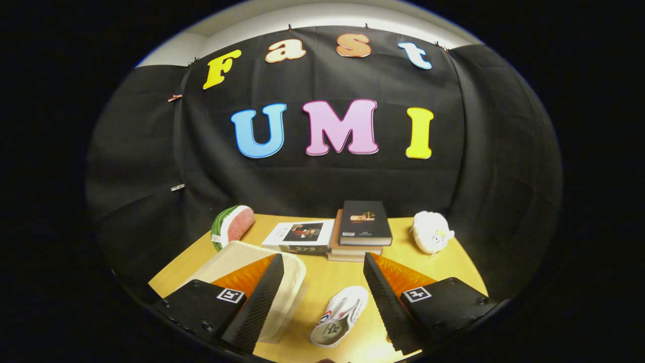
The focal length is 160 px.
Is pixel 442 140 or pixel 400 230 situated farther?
pixel 442 140

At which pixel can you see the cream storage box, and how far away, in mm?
[237,259], 367 mm

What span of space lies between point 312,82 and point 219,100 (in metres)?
0.570

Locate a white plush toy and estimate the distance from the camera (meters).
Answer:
(432, 232), 0.470 meters

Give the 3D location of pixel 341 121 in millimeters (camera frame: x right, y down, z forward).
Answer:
(72, -379, 756)

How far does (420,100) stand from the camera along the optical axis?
2.228 ft

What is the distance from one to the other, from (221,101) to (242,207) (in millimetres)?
737

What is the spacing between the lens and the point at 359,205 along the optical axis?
69.6cm

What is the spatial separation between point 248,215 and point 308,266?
1.301 ft

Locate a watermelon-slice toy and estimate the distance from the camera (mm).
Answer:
[232,225], 581 mm

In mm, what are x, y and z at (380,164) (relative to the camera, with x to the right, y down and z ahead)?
(278, -143, 825)

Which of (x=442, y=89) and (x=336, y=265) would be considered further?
(x=442, y=89)

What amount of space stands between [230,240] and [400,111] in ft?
3.459

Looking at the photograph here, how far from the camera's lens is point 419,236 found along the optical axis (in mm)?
495

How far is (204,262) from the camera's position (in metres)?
0.457

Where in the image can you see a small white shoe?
(338, 316)

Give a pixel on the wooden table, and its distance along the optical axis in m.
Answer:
(322,277), 0.444 m

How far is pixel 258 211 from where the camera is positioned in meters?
0.945

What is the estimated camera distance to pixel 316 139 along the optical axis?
79.6 centimetres

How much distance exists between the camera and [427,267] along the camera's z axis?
0.408 m

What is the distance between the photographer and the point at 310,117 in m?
0.754

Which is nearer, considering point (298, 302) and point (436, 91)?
point (298, 302)

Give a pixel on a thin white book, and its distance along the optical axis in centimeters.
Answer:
(300, 236), 57.5 centimeters
